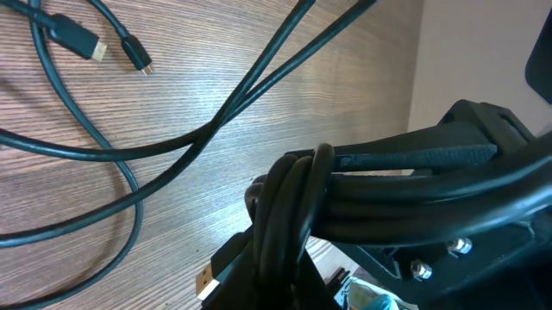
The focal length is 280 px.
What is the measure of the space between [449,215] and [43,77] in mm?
219

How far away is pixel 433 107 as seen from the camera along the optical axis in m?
0.78

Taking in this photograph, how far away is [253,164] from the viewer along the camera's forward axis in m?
0.33

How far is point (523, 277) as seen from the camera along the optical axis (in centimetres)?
10.0

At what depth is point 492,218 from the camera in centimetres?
8.0

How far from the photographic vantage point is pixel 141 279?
9.37 inches

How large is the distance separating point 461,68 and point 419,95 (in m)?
0.12

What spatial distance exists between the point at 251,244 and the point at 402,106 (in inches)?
29.97

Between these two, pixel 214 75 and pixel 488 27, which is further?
pixel 488 27

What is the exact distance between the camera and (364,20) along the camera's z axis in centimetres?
48.5

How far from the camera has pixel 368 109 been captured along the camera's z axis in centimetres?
56.8

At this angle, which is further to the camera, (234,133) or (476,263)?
(234,133)

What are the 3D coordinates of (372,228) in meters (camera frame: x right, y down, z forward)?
(0.029, 0.022, 0.084)

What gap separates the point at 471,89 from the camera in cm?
71.8

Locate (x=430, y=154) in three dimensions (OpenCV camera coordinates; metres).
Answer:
(0.057, 0.000, 0.103)

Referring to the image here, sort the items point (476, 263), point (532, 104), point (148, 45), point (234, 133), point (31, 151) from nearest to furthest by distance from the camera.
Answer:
point (476, 263)
point (31, 151)
point (148, 45)
point (234, 133)
point (532, 104)

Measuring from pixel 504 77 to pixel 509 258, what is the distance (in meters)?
0.79
